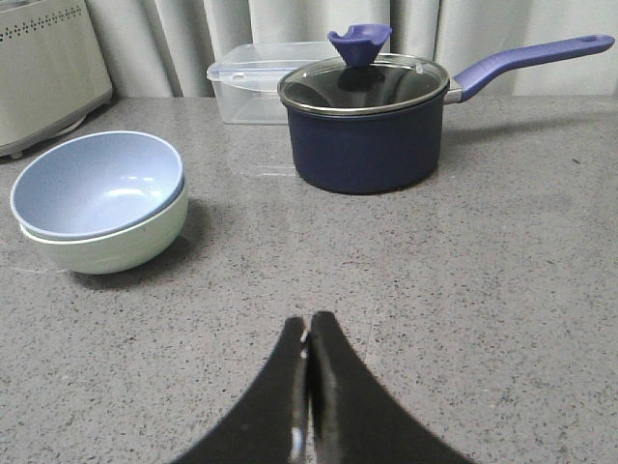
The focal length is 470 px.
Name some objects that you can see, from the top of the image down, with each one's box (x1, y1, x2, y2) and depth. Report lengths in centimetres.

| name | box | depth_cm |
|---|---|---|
| cream-colored appliance | [0, 0, 112, 158] | 65.4 |
| dark blue saucepan | [278, 24, 614, 194] | 41.9 |
| clear plastic container | [207, 42, 338, 125] | 60.5 |
| light blue bowl | [11, 130, 183, 241] | 43.9 |
| light green bowl | [20, 185, 188, 275] | 36.4 |

